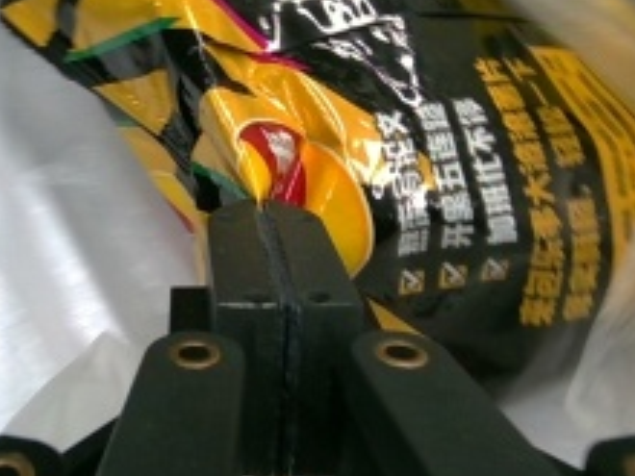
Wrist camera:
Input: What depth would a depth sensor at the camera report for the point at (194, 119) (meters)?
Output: approx. 0.117 meters
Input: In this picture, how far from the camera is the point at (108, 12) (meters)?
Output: approx. 0.129 meters
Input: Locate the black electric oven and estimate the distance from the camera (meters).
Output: I can't spot any black electric oven.
